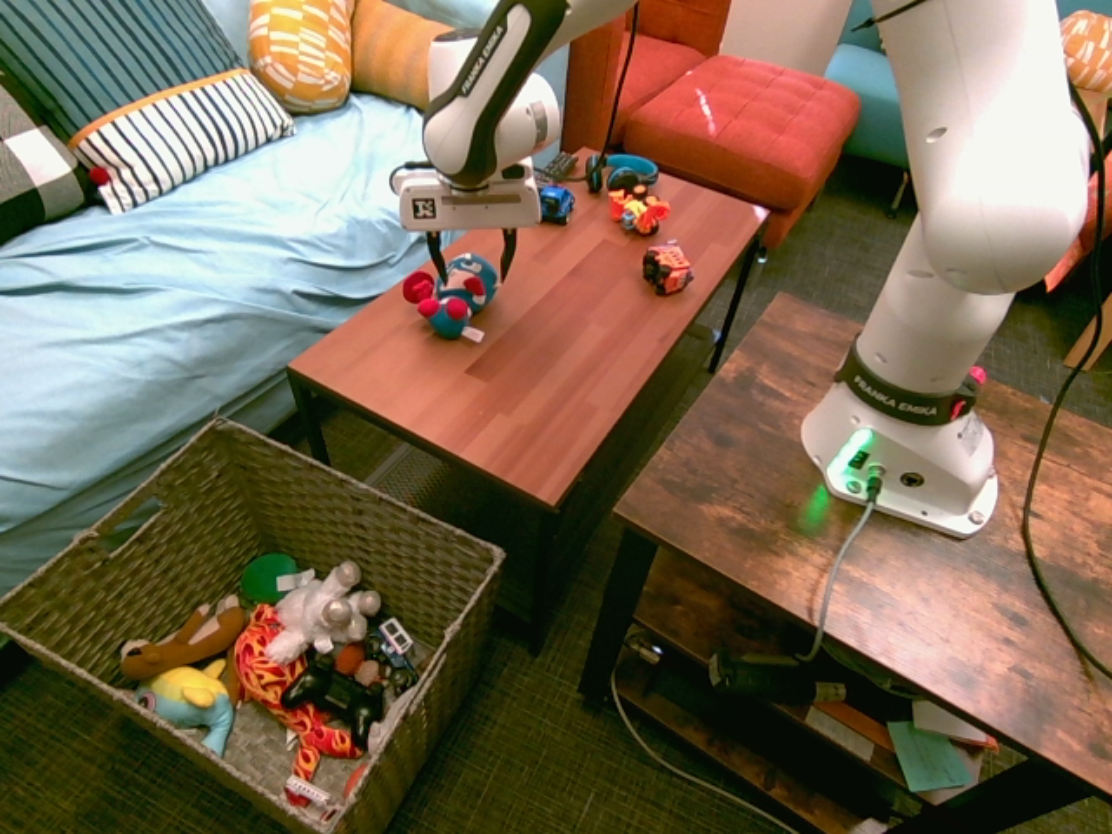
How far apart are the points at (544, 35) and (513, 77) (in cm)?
5.1
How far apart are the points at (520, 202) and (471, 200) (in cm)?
6.8
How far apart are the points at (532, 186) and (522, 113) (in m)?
0.160
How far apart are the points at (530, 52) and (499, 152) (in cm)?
12.5
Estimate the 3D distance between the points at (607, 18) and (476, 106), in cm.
15.5
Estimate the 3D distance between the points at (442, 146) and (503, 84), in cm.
10.6
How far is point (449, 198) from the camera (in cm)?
94.4
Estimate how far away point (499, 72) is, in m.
0.681
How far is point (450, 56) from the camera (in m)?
0.798
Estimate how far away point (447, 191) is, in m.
0.934
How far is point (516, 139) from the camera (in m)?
0.780
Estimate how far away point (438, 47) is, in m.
0.799
